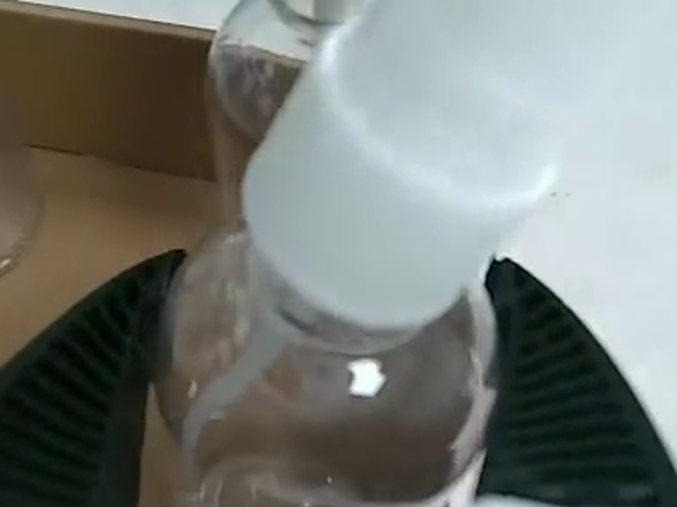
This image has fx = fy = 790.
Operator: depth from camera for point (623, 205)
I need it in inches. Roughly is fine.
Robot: 9
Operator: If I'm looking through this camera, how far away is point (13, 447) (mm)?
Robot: 89
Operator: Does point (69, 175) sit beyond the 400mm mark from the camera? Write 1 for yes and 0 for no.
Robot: 0
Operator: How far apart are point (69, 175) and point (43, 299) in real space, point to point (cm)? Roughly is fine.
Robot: 4
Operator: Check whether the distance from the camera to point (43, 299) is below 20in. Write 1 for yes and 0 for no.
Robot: 1
